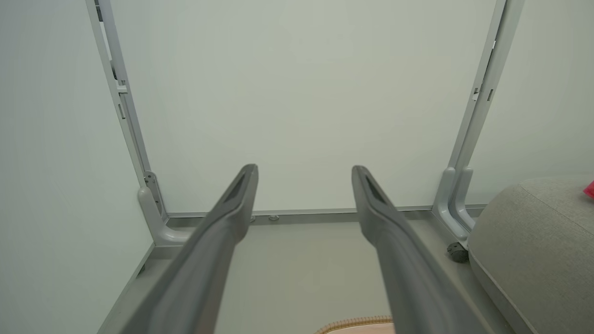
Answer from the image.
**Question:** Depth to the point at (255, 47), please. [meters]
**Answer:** 0.57 m.

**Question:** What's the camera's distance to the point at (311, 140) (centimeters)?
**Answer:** 69 cm.

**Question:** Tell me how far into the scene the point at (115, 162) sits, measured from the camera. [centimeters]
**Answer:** 50 cm.

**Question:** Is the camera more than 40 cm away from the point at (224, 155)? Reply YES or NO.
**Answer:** YES.

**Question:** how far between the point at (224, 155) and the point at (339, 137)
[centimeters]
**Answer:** 35 cm.

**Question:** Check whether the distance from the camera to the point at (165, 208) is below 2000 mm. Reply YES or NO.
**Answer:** YES.

